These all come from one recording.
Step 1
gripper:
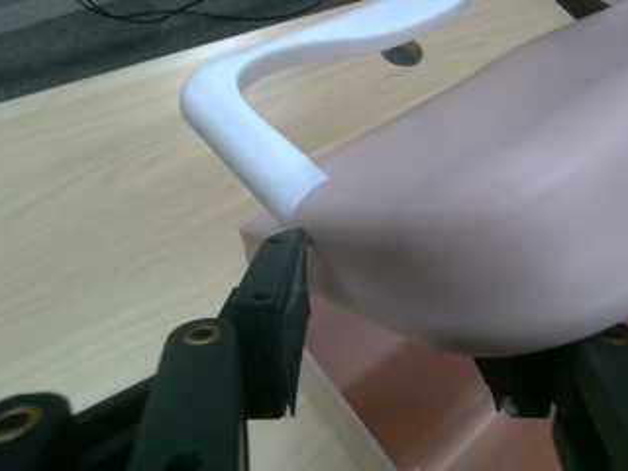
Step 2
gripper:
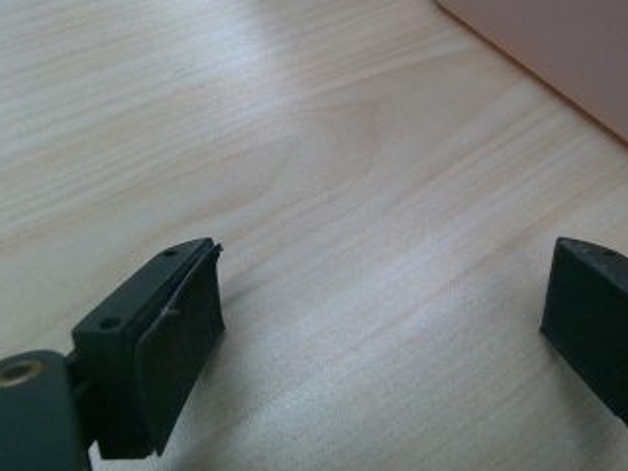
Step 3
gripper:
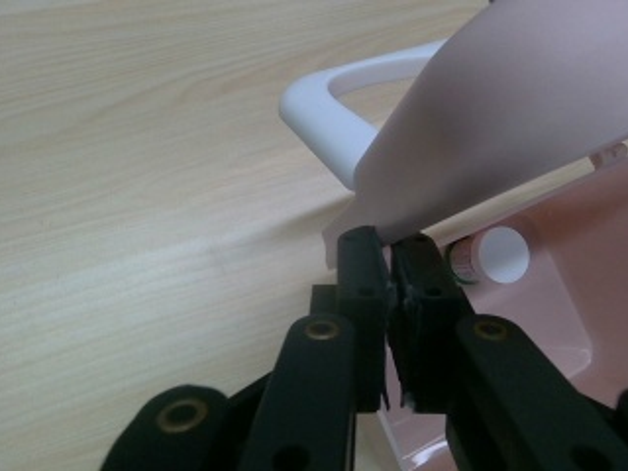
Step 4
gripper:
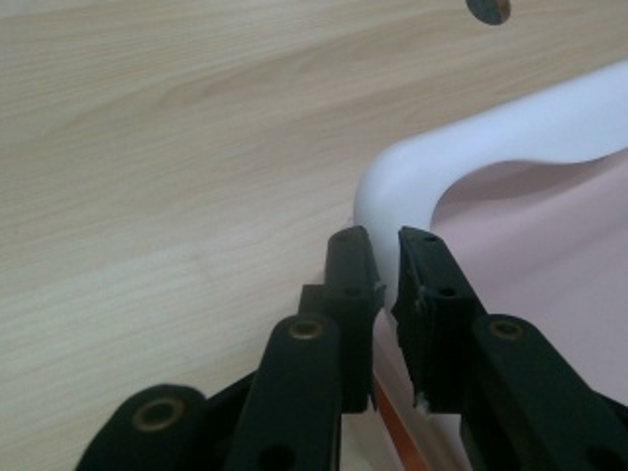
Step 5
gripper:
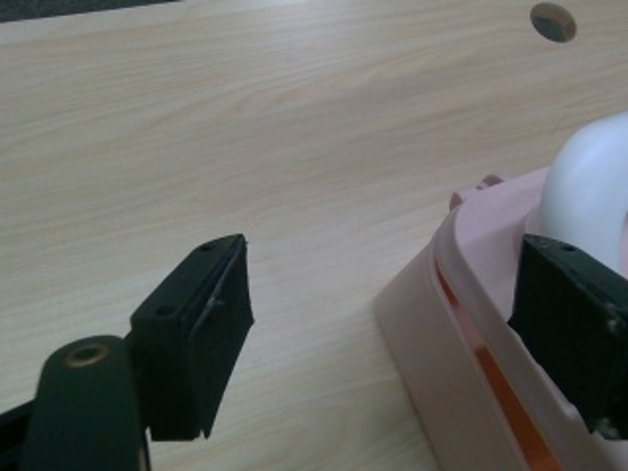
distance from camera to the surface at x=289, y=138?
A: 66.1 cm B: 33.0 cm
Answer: B
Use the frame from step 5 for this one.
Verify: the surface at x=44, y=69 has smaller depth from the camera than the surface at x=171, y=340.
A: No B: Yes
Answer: A
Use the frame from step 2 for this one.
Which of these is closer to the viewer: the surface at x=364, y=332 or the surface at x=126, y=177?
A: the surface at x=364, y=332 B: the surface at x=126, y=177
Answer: A
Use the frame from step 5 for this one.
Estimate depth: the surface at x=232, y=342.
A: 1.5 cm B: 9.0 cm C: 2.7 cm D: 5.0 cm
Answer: B
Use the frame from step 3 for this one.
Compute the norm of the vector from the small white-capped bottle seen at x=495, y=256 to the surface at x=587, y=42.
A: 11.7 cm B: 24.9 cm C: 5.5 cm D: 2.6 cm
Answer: B
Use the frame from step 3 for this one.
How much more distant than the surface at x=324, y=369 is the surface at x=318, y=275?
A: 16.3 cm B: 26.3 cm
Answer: B
